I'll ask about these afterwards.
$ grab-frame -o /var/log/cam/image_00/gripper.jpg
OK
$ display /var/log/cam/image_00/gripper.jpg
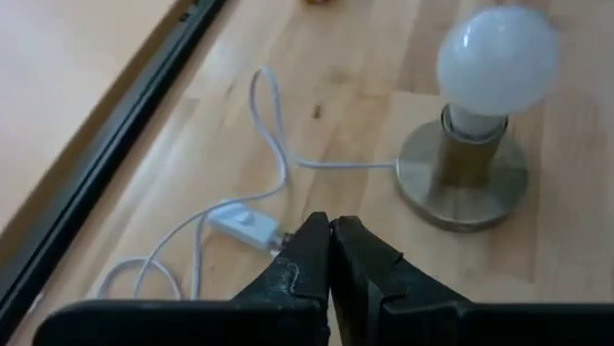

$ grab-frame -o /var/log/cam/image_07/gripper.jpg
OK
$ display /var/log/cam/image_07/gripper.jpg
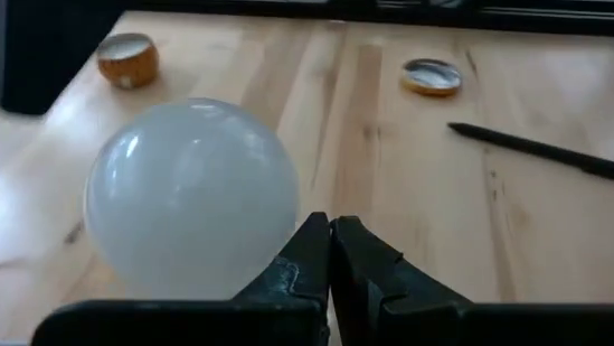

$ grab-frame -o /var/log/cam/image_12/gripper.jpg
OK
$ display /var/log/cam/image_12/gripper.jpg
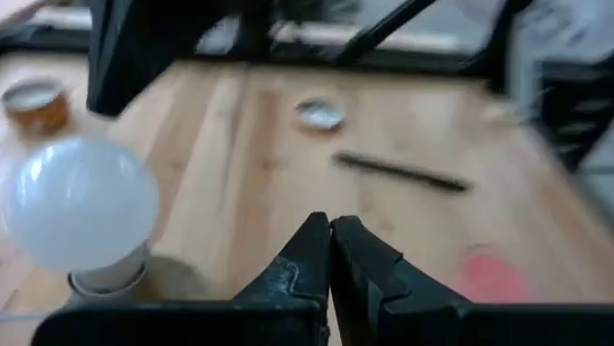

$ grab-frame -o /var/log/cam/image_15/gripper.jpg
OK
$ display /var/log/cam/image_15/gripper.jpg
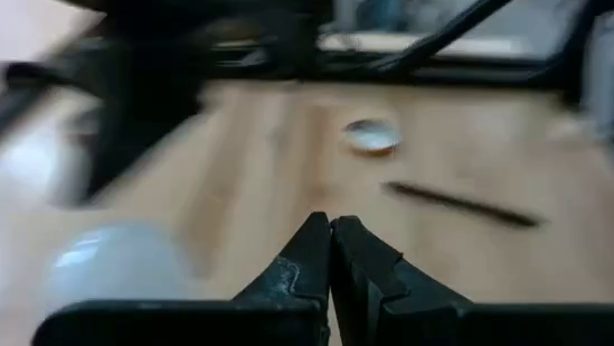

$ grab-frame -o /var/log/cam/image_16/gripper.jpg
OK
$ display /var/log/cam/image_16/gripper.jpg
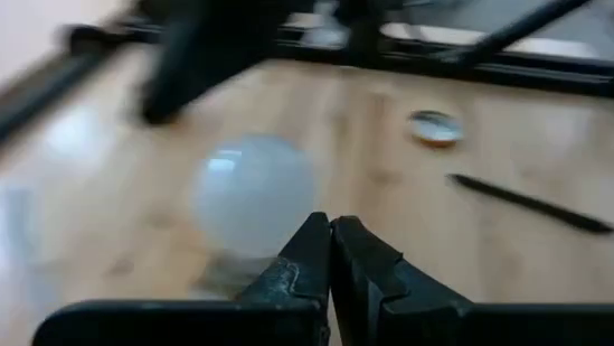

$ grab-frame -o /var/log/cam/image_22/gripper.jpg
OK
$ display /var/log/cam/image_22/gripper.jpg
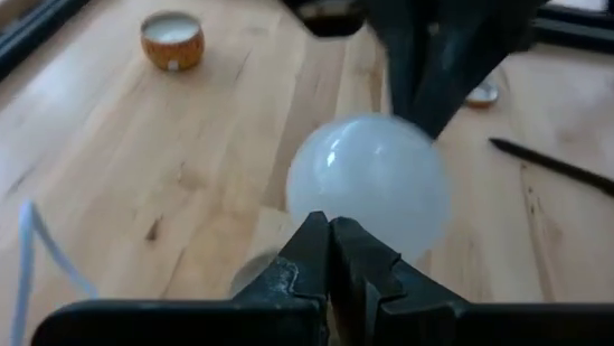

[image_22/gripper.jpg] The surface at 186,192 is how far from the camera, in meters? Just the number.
0.279
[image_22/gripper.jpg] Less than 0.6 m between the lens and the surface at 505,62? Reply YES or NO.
YES.
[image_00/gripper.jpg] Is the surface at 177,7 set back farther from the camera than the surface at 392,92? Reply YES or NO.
YES.
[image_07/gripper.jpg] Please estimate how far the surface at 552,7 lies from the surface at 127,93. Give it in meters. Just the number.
0.520
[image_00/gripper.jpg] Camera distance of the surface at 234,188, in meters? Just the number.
0.349
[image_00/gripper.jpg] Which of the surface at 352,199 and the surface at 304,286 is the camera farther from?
surface at 352,199
